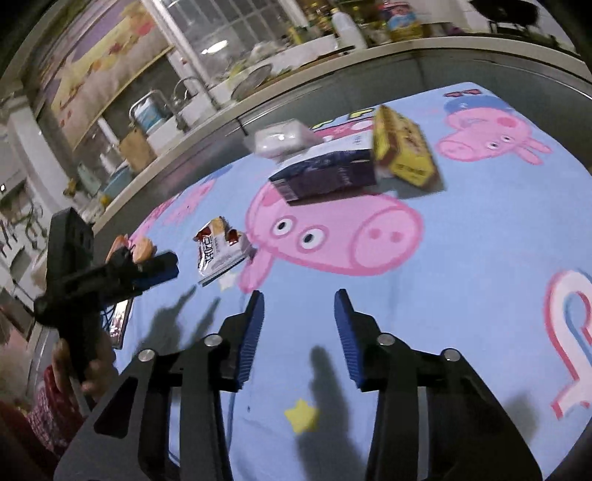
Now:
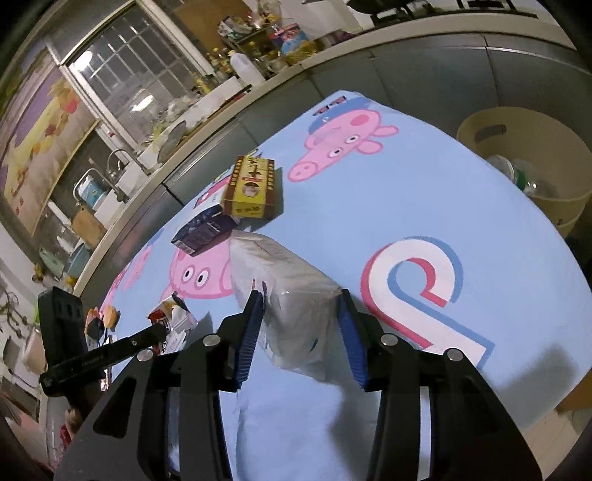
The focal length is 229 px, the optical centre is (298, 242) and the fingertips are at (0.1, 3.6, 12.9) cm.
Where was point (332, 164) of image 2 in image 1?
[492, 157]
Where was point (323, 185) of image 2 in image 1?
[486, 176]
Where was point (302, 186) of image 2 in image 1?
[461, 167]
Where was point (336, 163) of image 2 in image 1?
[496, 157]
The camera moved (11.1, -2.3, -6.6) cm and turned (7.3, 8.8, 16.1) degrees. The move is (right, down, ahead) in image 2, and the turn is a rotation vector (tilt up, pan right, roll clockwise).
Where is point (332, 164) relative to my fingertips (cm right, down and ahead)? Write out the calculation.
Same point in image 1: (492, 157)
Lens distortion: too large to triangulate
Depth ≈ 27.3 cm
Right of the camera ≈ 4.3 cm
Down from the camera ≈ -9.7 cm
Offset = (right, down, depth) - fingertips = (4.3, -9.7, 27.3) - (0.1, 3.6, 12.9) = (4.2, -13.3, 14.4) cm
Between the fingers? no
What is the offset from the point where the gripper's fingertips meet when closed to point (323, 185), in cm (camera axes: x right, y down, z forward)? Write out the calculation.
Same point in image 1: (486, 176)
Lens distortion: too large to triangulate
Depth ≈ 25.8 cm
Right of the camera = (x - centre x) * depth / focal length = (323 - 298) * 25.8 / 229 = 2.8 cm
Down from the camera = (y - centre y) * depth / focal length = (185 - 242) * 25.8 / 229 = -6.4 cm
Offset = (right, down, depth) - fingertips = (2.8, -6.4, 25.8) - (0.1, 3.6, 12.9) = (2.7, -10.0, 12.9) cm
Between the fingers? no
